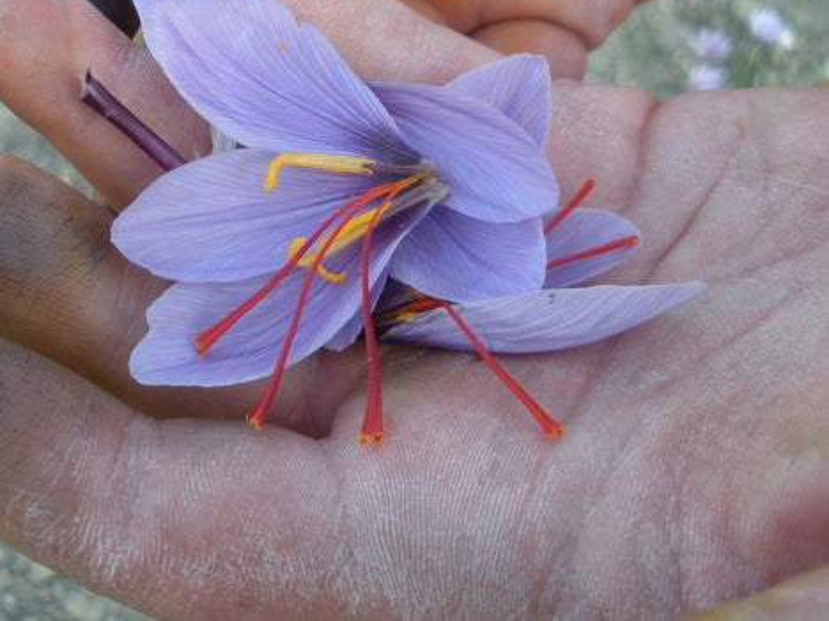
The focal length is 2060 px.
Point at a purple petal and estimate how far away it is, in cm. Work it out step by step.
Pixel: (544, 319)
Opposite edges: (381, 337), (700, 287)
Size in pixels = sqrt((700 - 381)^2 + (337 - 287)^2) = 323 px
Real size ≈ 3.7 cm
Depth = focal length * real size / size in pixels = 2060 * 3.7 / 323 = 23.6 cm
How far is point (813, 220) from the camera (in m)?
0.25
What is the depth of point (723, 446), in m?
0.22
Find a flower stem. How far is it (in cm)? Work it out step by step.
Pixel: (128, 122)
Opposite edges: (84, 82), (181, 165)
Size in pixels = sqrt((181 - 84)^2 + (165 - 82)^2) = 128 px
Real size ≈ 1.6 cm
Depth = focal length * real size / size in pixels = 2060 * 1.6 / 128 = 25.8 cm
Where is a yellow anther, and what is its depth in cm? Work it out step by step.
Pixel: (317, 165)
Opposite edges: (268, 168), (372, 161)
Size in pixels = sqrt((372 - 268)^2 + (168 - 161)^2) = 104 px
Real size ≈ 1.3 cm
Depth = focal length * real size / size in pixels = 2060 * 1.3 / 104 = 25.8 cm
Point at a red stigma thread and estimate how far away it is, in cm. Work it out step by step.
Pixel: (305, 291)
Opposite edges: (259, 425), (372, 188)
Size in pixels = sqrt((372 - 259)^2 + (425 - 188)^2) = 263 px
Real size ≈ 3.0 cm
Depth = focal length * real size / size in pixels = 2060 * 3.0 / 263 = 23.5 cm
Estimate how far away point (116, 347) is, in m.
0.25
